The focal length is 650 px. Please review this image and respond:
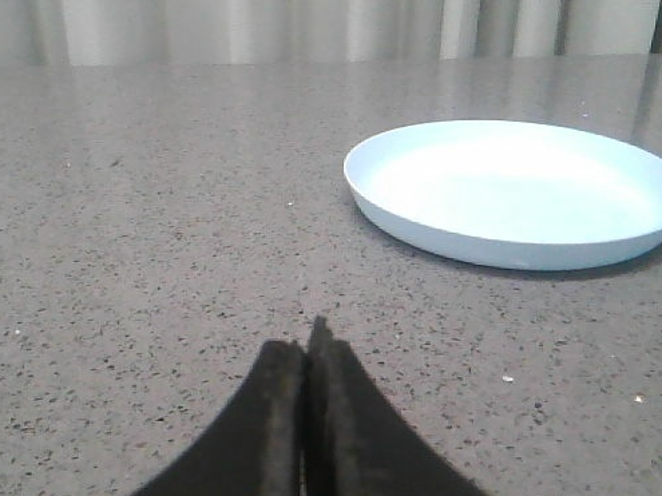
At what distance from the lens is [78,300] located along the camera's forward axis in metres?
0.28

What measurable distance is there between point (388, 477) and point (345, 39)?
2.321ft

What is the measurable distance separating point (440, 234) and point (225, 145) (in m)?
0.22

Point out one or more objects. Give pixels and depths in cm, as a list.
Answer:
- pale blue plate [520,195]: 38.9 cm

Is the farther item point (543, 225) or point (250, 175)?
point (250, 175)

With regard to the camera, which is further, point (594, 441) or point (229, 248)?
point (229, 248)

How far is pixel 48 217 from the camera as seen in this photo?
35.7 centimetres

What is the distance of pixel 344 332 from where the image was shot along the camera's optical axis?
270mm

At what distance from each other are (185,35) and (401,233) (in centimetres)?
49.4

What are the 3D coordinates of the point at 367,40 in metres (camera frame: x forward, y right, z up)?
(0.730, 0.040, 0.231)

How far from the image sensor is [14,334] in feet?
0.85

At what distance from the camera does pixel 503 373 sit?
0.793ft

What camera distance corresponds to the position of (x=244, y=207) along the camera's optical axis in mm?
370

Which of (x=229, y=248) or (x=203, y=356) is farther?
(x=229, y=248)

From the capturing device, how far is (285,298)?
28.5 cm

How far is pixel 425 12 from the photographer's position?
2.417ft

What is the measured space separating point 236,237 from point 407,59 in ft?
1.58

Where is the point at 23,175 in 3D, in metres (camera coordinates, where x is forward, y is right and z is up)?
(0.411, -0.195, 0.046)
